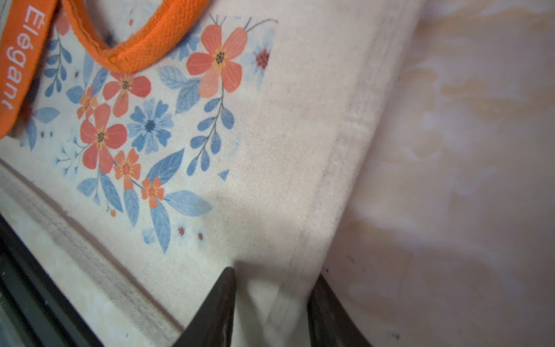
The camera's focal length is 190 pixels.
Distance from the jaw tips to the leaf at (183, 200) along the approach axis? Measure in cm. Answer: 2.9 centimeters
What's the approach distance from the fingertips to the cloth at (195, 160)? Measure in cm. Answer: 3.7 centimeters
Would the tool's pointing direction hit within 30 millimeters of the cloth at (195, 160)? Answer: no
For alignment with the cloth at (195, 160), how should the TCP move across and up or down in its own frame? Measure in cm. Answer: 4.3 centimeters left, 4.2 centimeters up
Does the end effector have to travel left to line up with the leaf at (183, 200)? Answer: yes
